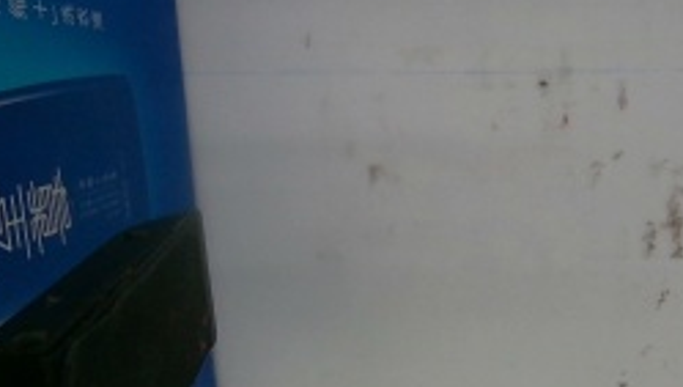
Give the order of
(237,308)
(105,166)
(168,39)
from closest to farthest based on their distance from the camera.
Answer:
(105,166) < (168,39) < (237,308)

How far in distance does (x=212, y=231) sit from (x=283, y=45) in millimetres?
84

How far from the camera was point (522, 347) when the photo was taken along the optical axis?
0.823 feet

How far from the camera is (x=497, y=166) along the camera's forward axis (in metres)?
0.24

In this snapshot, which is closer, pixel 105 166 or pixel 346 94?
pixel 105 166

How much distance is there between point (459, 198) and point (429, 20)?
0.07 m

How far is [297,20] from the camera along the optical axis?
23.9cm

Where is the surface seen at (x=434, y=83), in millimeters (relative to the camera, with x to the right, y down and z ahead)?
(38, -44, 235)

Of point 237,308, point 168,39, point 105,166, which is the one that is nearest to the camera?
point 105,166

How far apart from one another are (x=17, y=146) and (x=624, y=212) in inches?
8.27

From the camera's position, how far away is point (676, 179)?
22.7cm

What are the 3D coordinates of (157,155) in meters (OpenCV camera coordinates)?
(-0.065, -0.014, 0.224)

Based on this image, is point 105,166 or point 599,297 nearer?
point 105,166

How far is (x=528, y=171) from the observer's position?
9.30 inches

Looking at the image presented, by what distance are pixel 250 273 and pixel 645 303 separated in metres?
0.17

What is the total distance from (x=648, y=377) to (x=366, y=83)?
17.5 centimetres

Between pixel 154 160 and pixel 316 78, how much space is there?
0.227 feet

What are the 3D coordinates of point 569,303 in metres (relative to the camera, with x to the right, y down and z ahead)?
(0.097, 0.047, 0.244)

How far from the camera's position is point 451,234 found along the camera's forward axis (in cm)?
24.6

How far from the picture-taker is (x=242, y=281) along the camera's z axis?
0.865 ft

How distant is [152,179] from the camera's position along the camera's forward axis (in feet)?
0.72

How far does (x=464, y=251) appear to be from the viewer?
0.809 ft

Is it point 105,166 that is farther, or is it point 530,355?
point 530,355
